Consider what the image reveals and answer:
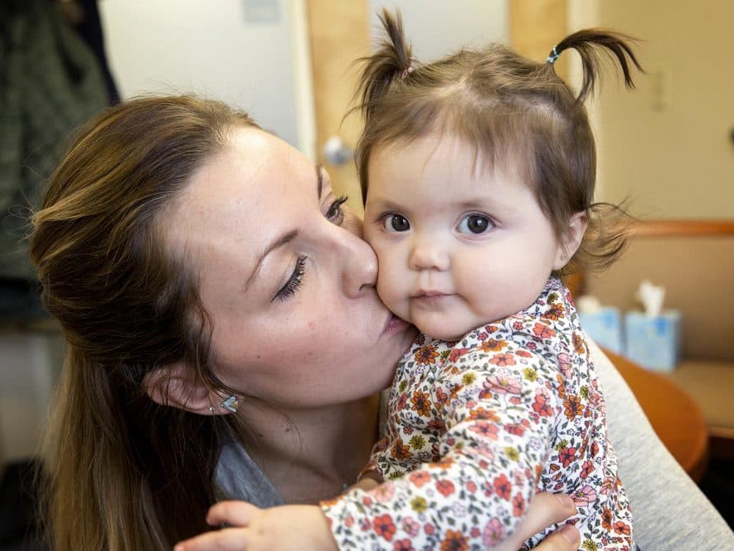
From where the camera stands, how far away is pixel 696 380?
3069 millimetres

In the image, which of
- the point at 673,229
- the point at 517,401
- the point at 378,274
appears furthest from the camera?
the point at 673,229

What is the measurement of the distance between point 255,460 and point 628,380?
3.64 feet

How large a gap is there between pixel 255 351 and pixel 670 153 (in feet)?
10.2

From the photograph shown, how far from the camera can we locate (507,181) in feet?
2.88

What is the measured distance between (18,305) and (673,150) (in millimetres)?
2947

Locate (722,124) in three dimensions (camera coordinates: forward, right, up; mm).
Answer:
(3496, 1608, 680)

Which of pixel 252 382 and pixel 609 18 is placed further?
pixel 609 18

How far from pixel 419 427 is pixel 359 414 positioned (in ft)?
1.02

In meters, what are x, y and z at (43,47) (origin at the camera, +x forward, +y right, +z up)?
(2.82, -1.20, 0.84)

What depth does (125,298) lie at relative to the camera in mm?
1049

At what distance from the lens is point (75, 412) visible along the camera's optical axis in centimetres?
122

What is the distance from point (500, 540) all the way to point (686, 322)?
2.87 m

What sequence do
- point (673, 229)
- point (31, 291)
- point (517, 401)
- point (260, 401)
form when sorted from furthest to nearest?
point (673, 229), point (31, 291), point (260, 401), point (517, 401)

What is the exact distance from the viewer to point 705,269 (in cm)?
323

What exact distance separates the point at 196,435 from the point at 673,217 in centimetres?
303

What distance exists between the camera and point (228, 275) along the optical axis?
1.01 metres

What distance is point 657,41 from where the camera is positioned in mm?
3568

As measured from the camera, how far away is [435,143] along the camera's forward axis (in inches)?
35.3

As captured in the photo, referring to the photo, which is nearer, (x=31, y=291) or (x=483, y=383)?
(x=483, y=383)

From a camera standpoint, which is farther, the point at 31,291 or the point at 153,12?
the point at 153,12

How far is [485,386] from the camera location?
80cm

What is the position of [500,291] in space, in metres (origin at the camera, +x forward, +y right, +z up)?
(0.89, 0.15, -0.02)
